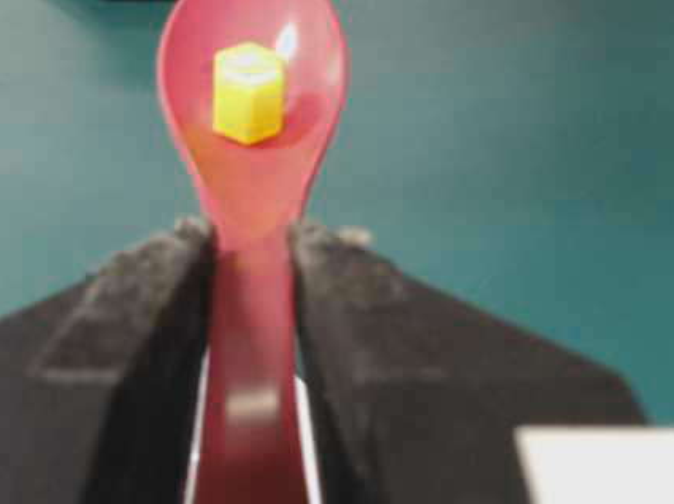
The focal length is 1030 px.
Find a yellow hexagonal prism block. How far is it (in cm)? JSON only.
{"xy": [249, 73], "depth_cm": 19.3}
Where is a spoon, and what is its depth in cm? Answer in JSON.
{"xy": [295, 10], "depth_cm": 21.4}
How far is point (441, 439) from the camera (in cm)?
7.8
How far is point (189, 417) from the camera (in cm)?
12.9
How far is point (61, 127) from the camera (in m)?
0.550
